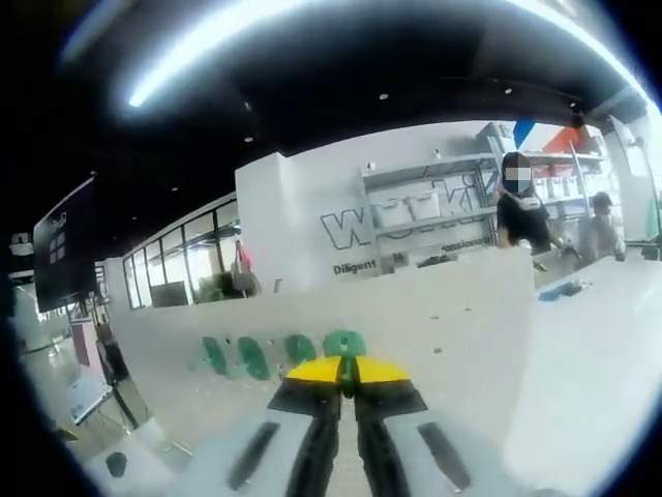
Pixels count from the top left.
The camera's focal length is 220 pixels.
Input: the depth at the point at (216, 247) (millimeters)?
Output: 3684mm.
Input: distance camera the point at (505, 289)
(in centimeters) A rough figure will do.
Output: 13cm.
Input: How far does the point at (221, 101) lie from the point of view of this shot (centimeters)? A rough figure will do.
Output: 149cm.
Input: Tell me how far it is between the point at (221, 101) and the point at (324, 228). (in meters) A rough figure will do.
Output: 1.96m.
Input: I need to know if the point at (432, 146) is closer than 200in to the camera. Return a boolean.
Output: True
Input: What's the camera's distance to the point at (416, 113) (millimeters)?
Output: 2226mm.
